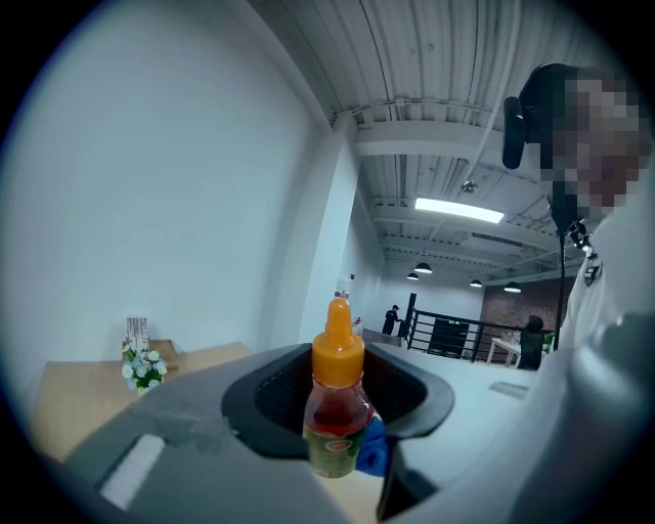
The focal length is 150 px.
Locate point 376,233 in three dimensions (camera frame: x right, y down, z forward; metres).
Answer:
(1.270, -0.752, 4.131)

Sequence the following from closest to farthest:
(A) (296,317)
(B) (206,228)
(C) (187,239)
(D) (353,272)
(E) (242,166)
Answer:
(C) (187,239)
(B) (206,228)
(E) (242,166)
(A) (296,317)
(D) (353,272)

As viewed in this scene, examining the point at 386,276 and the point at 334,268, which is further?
the point at 386,276

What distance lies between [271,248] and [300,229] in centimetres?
27.8

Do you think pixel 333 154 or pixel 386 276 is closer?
pixel 333 154

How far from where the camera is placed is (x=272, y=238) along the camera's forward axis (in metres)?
1.02

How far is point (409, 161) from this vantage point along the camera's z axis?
1841mm

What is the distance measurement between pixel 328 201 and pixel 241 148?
695 mm

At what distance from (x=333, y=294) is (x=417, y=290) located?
4315mm

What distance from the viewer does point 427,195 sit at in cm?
245.2

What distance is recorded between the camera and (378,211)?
10.590 ft

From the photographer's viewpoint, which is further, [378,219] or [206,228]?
[378,219]

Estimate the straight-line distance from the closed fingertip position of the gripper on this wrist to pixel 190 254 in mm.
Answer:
791

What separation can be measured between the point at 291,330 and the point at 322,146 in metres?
1.65

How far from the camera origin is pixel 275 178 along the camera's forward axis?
3.132 ft

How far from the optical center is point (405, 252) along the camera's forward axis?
4.88 m

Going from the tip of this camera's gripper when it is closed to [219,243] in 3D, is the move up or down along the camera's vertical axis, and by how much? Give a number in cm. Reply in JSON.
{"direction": "up", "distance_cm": 14.5}

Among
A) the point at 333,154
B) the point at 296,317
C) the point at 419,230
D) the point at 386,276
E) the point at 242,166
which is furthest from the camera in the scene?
the point at 386,276

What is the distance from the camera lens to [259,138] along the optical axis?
2.476 ft

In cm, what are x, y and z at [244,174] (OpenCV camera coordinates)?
(-48.5, -48.9, 73.7)

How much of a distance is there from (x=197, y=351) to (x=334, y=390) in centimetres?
90.4

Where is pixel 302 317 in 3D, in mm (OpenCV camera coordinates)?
(-197, 404, 1047)

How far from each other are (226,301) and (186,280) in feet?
0.84

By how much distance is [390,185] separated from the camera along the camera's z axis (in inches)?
99.96

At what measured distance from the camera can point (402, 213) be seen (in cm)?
302.5

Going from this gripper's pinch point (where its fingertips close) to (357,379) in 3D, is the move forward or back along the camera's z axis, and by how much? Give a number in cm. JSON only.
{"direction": "back", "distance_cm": 1.9}

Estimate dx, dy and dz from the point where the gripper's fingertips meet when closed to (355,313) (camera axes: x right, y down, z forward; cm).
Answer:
(56.5, 113.7, 323.5)
